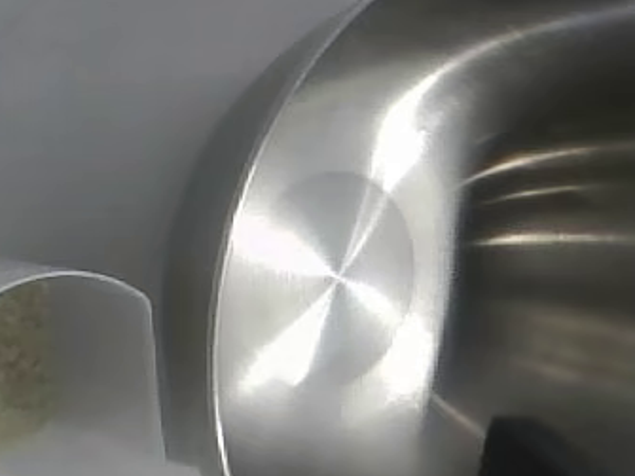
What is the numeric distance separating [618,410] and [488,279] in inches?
2.59

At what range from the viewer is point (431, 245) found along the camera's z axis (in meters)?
0.379

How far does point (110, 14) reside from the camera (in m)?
0.314

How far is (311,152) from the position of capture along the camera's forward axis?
35.1 cm

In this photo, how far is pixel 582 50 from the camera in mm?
306

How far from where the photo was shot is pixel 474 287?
38.2 cm

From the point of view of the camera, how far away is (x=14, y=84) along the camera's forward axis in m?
0.295

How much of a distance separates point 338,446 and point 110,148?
141mm

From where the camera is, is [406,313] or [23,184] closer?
[23,184]

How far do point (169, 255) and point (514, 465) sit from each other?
22.6 centimetres

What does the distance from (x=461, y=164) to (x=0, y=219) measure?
170mm

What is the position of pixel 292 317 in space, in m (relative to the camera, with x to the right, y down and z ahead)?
(-0.009, 0.029, 0.356)

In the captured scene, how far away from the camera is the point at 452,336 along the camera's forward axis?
1.270 feet

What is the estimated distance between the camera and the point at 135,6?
1.045 feet

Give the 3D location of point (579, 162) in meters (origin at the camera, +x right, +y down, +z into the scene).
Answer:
(0.087, -0.025, 0.342)

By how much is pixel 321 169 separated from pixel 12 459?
14.6 centimetres

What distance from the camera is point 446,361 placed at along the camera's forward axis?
0.387 metres

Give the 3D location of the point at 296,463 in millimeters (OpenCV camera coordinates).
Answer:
(-8, 81, 352)

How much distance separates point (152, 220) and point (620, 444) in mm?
175
